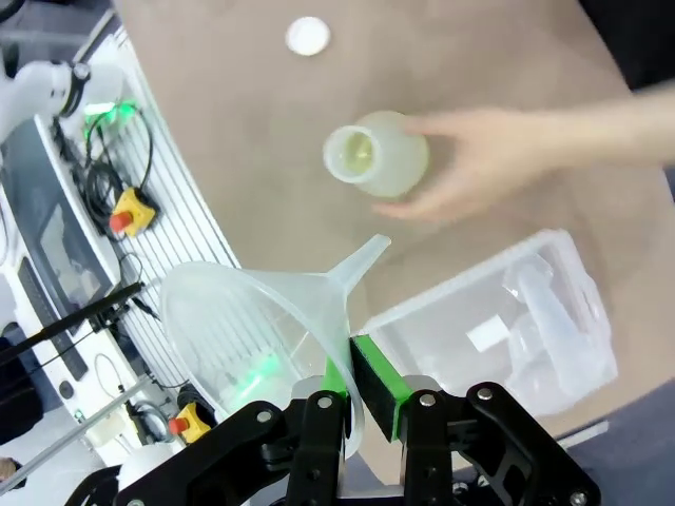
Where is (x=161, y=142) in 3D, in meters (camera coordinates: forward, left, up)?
(0.722, 0.374, 0.241)

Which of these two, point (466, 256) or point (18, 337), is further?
point (18, 337)

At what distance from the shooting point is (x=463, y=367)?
50.6 cm

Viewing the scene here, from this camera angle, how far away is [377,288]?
1.682ft

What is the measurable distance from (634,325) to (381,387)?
1.648 ft

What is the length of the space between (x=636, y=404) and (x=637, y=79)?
5.145ft

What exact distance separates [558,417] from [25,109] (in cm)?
104.8

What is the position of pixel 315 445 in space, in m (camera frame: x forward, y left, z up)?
(0.085, 0.006, -0.045)

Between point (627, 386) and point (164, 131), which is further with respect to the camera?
point (164, 131)

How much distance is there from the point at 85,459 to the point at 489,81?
2.67 m

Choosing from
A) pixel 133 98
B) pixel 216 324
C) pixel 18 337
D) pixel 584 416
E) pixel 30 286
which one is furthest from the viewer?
pixel 18 337

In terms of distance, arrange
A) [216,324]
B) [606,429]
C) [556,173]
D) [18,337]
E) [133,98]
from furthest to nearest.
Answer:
[606,429]
[18,337]
[133,98]
[556,173]
[216,324]

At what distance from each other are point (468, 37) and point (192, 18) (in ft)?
1.35

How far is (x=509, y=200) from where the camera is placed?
43.4cm

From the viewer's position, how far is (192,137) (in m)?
0.54

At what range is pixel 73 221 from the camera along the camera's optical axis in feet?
2.57

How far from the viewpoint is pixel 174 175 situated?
73.2 cm

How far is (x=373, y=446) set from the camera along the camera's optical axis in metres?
0.59

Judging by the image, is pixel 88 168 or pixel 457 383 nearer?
pixel 457 383

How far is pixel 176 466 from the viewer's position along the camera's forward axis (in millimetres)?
76

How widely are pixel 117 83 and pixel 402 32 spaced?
640 millimetres

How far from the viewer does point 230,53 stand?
484mm

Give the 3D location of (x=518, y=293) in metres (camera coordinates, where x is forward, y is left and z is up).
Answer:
(0.459, -0.232, -0.047)
